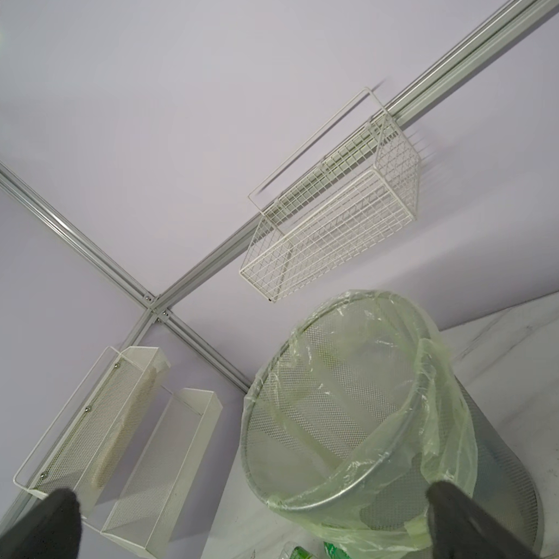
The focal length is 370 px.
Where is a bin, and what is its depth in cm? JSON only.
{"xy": [354, 418], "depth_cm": 56.4}
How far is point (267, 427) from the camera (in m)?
0.51
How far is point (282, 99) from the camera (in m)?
0.56
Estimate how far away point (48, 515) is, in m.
0.08
